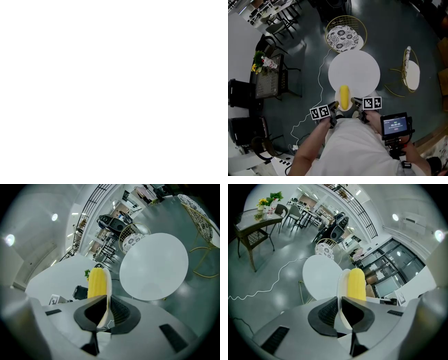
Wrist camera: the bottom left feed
[request] What depth would a depth sensor at the camera report for the corn at x=97, y=283?
A: 0.24 metres
B: 0.07 metres
C: 0.13 metres
[reply] C: 0.13 metres
[request] Any idea how far the table at x=153, y=266 is from the corn at x=97, y=283?
A: 0.21 metres
B: 0.31 metres
[reply] B: 0.31 metres
[request] distance from camera to the table at x=153, y=266?
A: 0.42 metres
B: 0.14 metres
C: 0.08 metres
D: 0.24 metres
[reply] D: 0.24 metres
[request] what depth is point x=114, y=258 at
A: 1.60 metres
B: 2.56 metres
C: 6.49 metres
D: 4.07 metres
[reply] B: 2.56 metres
[request] I'd like the distance from the camera to point x=65, y=296.
A: 6.33 metres
B: 4.12 metres
C: 1.75 metres
D: 2.69 metres
[reply] C: 1.75 metres
